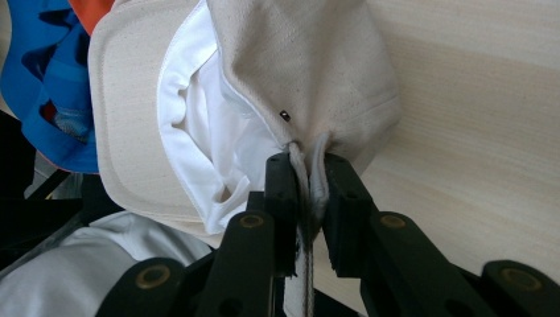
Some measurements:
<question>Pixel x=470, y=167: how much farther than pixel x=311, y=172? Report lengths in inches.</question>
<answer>about 3 in</answer>
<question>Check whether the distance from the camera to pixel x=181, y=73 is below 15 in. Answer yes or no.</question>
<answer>yes</answer>
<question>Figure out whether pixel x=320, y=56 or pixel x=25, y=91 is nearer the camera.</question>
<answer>pixel x=320, y=56</answer>
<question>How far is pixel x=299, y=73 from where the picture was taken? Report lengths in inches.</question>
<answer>about 4 in</answer>
